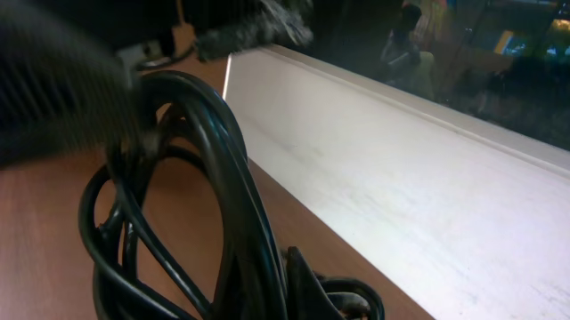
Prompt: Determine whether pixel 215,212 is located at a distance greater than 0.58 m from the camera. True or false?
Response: True

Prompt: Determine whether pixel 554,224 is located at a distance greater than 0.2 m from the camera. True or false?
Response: True

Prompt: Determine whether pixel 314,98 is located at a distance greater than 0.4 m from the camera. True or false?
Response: True

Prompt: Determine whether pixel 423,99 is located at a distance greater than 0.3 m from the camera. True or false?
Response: True

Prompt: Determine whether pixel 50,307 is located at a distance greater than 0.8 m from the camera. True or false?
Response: False

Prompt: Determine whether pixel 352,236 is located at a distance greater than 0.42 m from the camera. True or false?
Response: True

